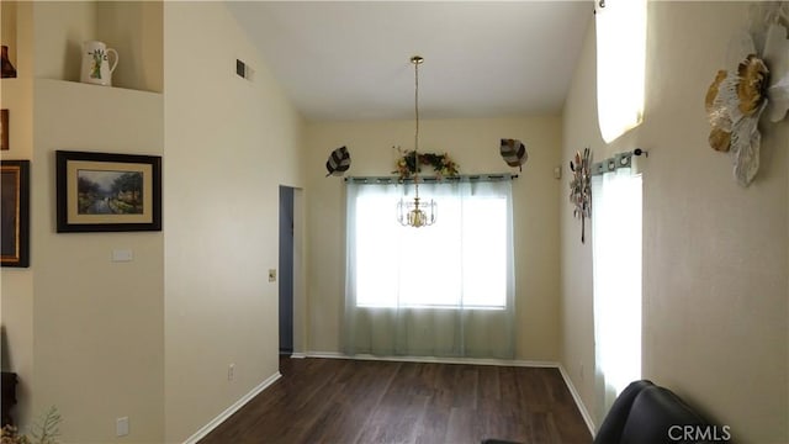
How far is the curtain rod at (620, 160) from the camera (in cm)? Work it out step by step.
Endpoints: (591, 170), (648, 153)
Real size ≈ 34.9 cm
Size in the image = √((648 - 591)² + (170 - 153)²) = 59 px
Focal length ≈ 470 px
Distance from the camera = focal length · real size / size in the image = 470 · 34.9 / 59 = 278.0 cm
